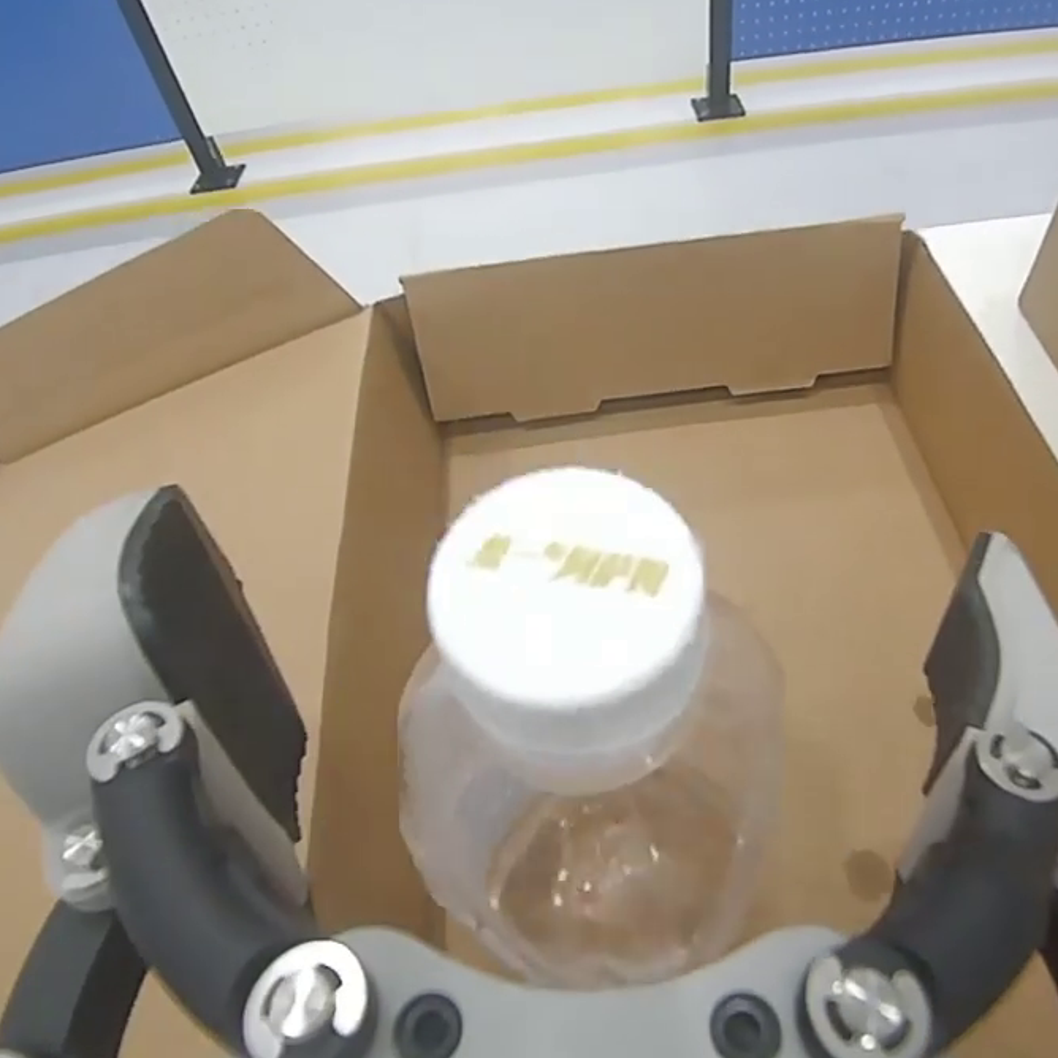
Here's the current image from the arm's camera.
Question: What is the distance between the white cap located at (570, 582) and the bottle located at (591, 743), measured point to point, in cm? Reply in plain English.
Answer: Taking depth into account, the white cap located at (570, 582) and the bottle located at (591, 743) are 1.7 centimetres apart.

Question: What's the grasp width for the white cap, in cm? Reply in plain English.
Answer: The real-world width of the white cap is close to 2.7 centimetres.

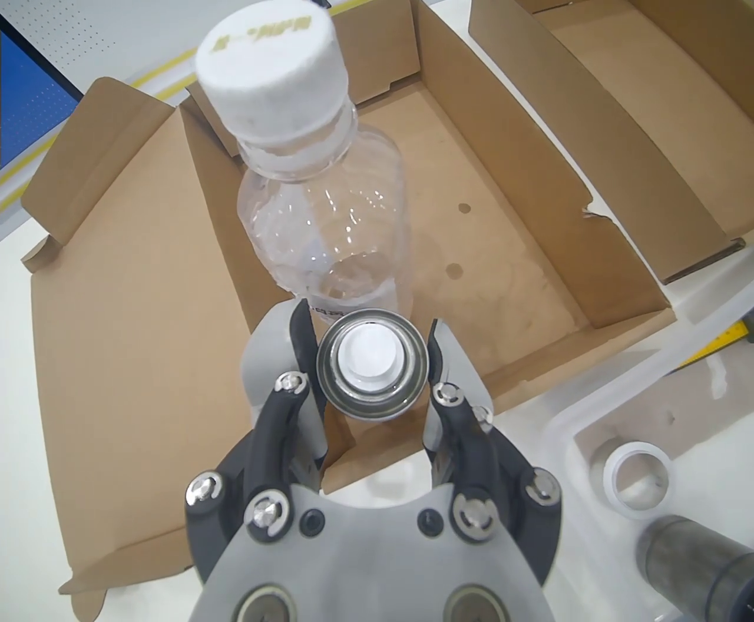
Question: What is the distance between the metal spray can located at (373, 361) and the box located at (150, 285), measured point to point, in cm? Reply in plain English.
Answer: Taking depth into account, the metal spray can located at (373, 361) and the box located at (150, 285) are 19.9 centimetres apart.

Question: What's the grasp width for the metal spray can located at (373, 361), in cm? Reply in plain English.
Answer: The real-world width of the metal spray can located at (373, 361) is close to 4.3 centimetres.

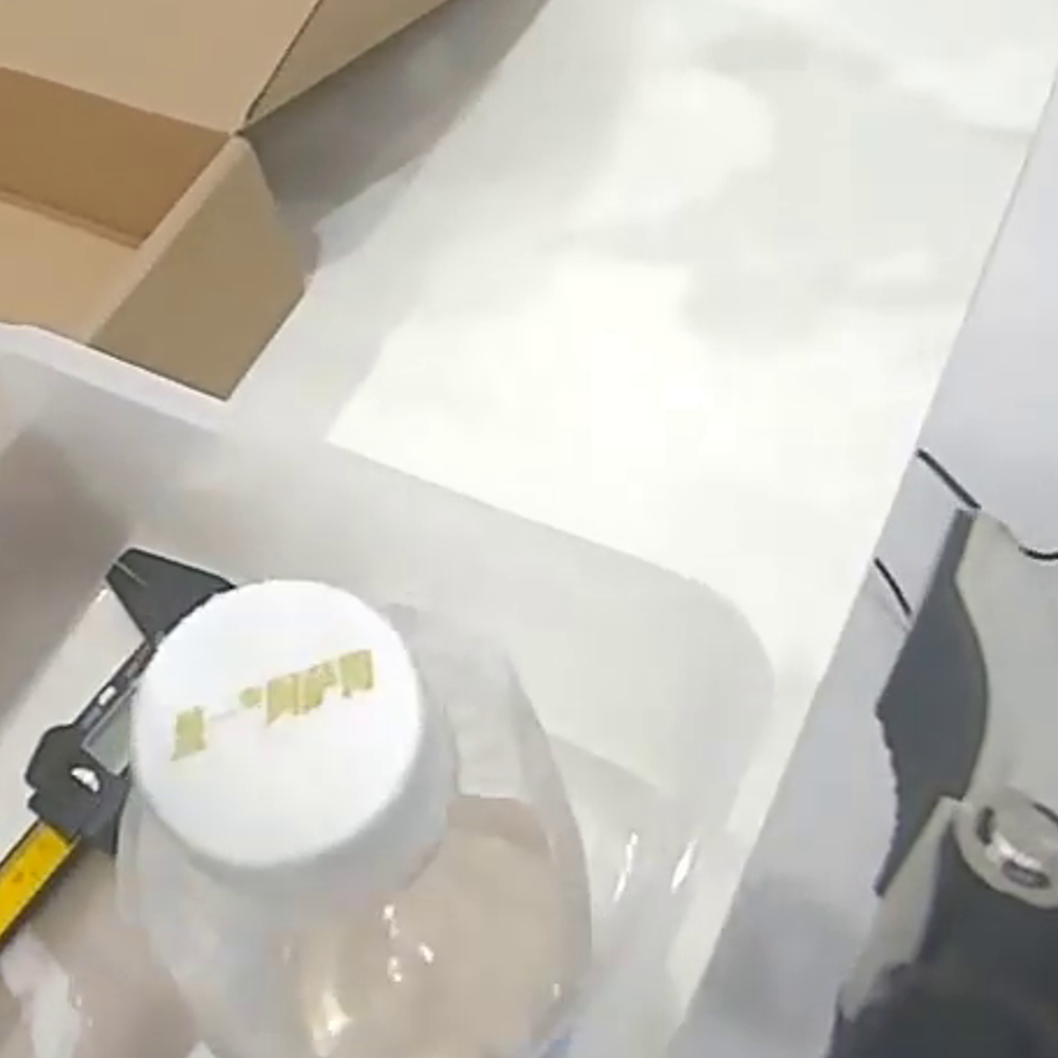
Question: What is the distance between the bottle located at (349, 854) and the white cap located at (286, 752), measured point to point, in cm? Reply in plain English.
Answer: Taking depth into account, the bottle located at (349, 854) and the white cap located at (286, 752) are 1.1 centimetres apart.

